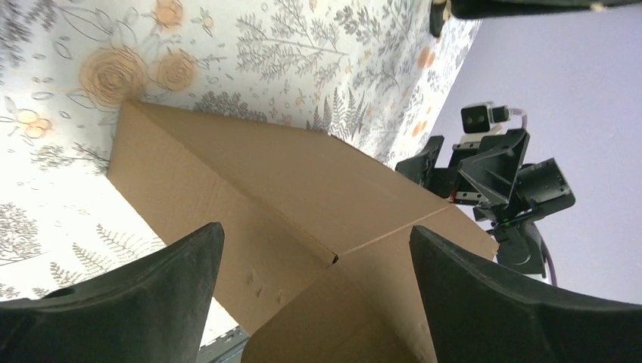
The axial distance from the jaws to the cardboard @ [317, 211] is 1.9 centimetres.
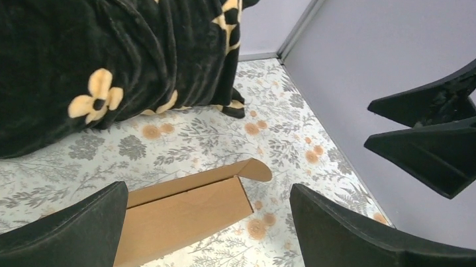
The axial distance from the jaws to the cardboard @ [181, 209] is 10.4 centimetres.
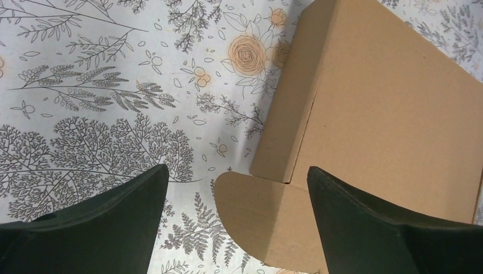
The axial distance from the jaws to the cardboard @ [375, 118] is 7.1 centimetres.
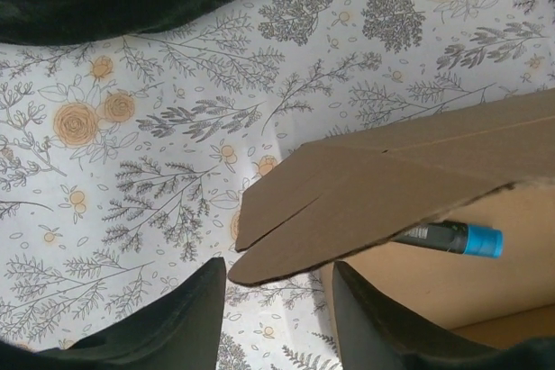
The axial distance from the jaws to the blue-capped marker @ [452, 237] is 11.9 centimetres.
